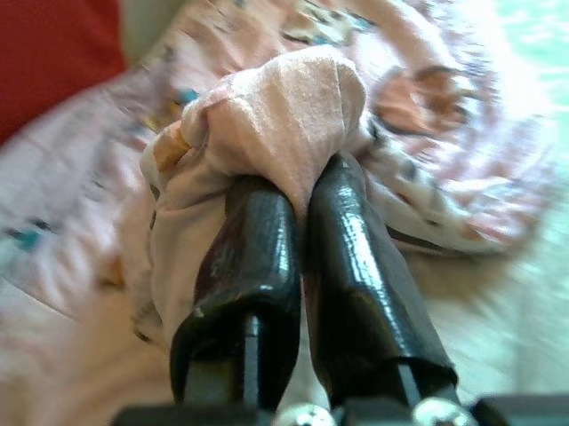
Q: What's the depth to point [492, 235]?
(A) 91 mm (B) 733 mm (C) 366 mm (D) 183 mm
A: C
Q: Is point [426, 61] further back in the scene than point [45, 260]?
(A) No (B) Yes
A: B
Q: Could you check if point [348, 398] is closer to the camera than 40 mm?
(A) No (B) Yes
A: A
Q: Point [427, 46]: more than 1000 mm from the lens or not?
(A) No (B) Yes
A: A
